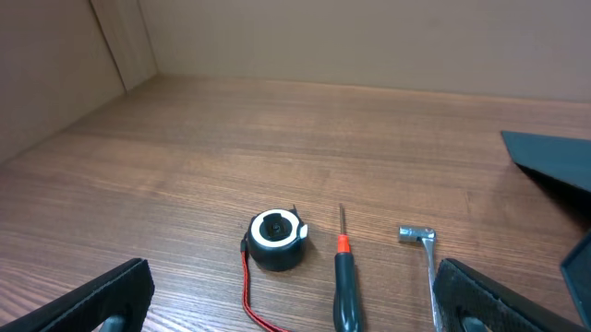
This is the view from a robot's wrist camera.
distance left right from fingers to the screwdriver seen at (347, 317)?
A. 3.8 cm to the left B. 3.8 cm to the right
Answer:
B.
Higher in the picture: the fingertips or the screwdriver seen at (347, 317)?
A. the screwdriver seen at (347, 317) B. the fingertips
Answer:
B.
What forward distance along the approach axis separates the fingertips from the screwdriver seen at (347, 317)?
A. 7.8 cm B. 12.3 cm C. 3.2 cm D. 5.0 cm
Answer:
A.
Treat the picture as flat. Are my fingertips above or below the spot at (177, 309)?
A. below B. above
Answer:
B.
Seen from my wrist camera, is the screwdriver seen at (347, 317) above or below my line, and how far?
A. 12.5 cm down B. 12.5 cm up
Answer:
A.
